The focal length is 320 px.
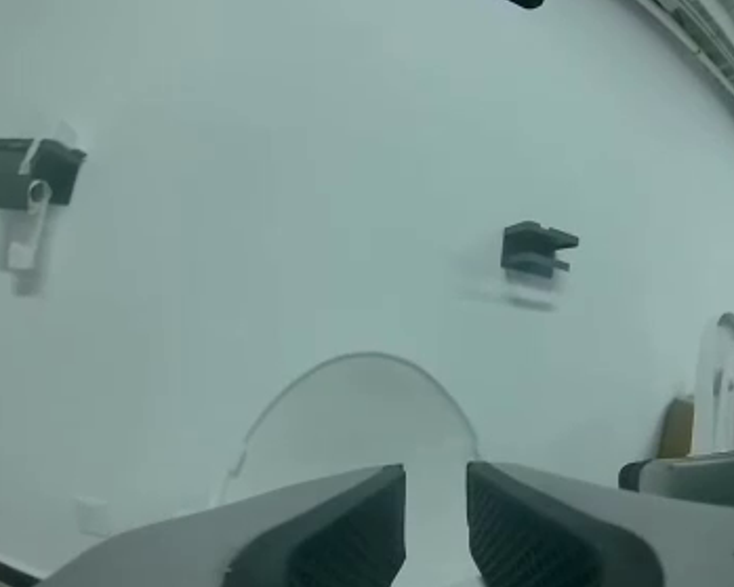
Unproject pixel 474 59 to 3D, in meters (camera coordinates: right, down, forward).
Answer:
(0.266, -0.635, 0.704)

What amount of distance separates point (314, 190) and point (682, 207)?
4.553 feet

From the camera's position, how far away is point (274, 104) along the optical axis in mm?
613

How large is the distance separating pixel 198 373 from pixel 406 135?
653mm

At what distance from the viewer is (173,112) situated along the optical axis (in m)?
0.573

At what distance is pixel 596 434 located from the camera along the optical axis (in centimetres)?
74.5

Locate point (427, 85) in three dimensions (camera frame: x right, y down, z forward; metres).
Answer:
(0.133, -0.508, 0.678)

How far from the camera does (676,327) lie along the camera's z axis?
0.836 meters

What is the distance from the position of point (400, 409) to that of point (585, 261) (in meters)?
0.727

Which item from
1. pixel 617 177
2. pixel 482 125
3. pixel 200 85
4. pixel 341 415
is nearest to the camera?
pixel 341 415

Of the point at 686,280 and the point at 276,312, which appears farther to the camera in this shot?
the point at 686,280

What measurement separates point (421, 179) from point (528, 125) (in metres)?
0.383

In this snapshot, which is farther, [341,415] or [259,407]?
[259,407]

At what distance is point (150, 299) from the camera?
0.564 m

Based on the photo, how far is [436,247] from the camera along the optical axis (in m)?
0.669

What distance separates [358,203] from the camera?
0.642 metres

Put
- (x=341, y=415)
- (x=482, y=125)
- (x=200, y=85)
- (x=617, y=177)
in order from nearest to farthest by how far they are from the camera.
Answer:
(x=341, y=415) < (x=200, y=85) < (x=482, y=125) < (x=617, y=177)

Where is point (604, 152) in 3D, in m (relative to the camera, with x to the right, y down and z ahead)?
(0.741, -0.462, 0.784)

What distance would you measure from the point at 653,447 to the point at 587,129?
3.803 feet

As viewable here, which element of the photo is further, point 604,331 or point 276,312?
point 604,331

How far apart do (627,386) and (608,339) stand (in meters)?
0.197

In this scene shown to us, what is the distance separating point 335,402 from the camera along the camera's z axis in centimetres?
34.8

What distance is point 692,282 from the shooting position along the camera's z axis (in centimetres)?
87.0
